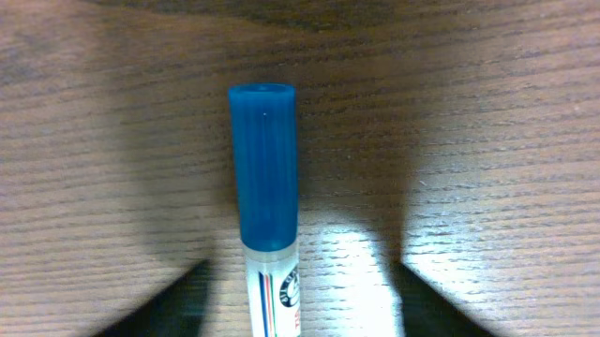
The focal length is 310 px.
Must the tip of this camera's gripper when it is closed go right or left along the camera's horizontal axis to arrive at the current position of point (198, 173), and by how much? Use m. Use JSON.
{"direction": "left", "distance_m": 0.026}

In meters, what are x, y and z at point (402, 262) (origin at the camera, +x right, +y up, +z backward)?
(0.030, -0.028, -0.090)

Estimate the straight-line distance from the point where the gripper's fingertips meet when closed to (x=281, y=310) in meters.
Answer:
0.015

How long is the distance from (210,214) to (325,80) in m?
0.048

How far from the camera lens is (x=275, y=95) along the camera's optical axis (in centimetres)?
6.2

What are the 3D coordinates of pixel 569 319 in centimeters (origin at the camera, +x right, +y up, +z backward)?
(8.5, -4.8, -9.7)

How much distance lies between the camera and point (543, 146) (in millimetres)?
73

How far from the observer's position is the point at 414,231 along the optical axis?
0.085 metres

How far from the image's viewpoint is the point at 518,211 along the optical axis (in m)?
0.081

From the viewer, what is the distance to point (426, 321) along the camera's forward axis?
6.7 centimetres

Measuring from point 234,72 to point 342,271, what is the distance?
0.210 feet

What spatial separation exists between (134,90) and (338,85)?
0.048m

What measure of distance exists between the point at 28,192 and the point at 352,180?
0.294 feet

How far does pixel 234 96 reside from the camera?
6.3 centimetres

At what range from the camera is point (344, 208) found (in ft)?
0.271

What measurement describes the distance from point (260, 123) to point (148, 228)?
51 millimetres

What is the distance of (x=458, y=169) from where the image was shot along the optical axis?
77 mm

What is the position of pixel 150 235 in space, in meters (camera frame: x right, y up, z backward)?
(-0.045, -0.020, -0.089)

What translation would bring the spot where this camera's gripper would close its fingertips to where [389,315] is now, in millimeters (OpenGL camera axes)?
(29, -14, -4)

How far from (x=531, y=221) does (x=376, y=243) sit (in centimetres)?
4.2

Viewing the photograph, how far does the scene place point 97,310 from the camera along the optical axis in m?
0.103
